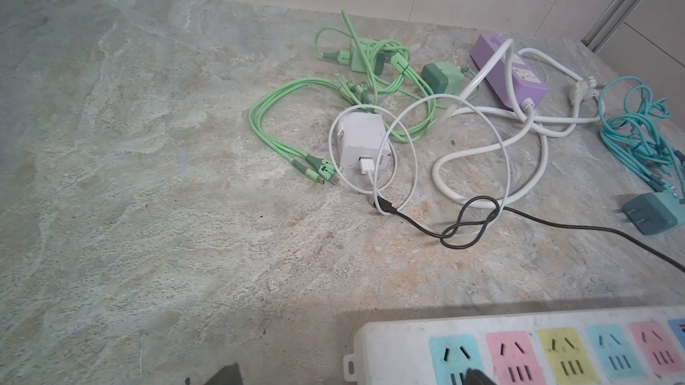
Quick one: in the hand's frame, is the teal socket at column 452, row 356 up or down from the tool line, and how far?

Down 0.057 m

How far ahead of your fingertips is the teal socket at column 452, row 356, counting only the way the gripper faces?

Approx. 0.055 m

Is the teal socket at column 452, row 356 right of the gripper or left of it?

Right

